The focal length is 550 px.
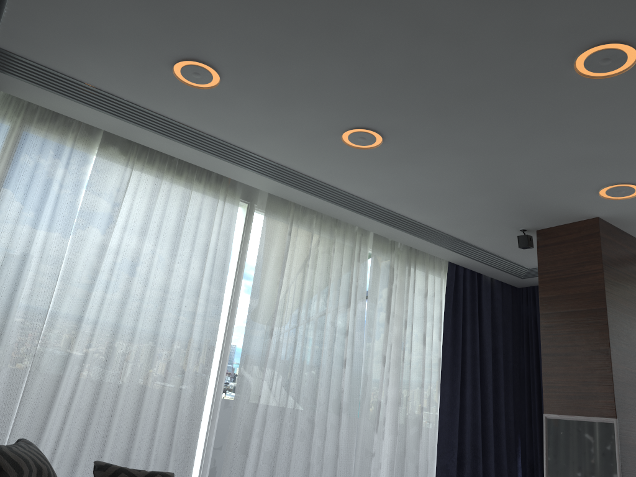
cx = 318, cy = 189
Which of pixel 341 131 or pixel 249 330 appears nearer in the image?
pixel 341 131

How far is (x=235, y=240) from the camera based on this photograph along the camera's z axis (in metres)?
4.22

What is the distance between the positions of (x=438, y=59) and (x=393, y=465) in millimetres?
3318

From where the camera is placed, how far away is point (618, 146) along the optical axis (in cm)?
304

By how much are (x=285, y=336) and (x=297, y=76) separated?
2155 mm

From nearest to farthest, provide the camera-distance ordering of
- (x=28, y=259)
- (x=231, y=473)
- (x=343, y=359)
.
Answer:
(x=28, y=259)
(x=231, y=473)
(x=343, y=359)

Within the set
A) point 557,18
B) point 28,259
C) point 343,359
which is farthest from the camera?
point 343,359

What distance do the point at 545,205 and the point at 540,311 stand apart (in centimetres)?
82

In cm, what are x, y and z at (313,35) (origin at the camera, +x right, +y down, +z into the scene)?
(-2, -70, 247)

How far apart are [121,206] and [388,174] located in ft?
5.85

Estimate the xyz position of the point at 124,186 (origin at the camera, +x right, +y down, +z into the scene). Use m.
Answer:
(-1.29, -0.02, 3.66)

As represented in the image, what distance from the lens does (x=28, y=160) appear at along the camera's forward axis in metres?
3.41

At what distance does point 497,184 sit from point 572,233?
87 cm

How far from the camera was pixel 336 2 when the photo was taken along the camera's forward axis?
7.44 ft

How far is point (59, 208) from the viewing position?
135 inches

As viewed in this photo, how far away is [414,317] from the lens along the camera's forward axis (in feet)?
16.4

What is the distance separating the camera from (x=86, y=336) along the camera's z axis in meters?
3.33

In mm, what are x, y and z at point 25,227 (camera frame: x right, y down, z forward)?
(-1760, 225, 3297)

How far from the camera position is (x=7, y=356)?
307 centimetres

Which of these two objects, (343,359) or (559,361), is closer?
(559,361)

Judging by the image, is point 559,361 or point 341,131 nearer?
point 341,131

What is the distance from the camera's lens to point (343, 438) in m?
4.18

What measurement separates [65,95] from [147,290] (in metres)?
1.34
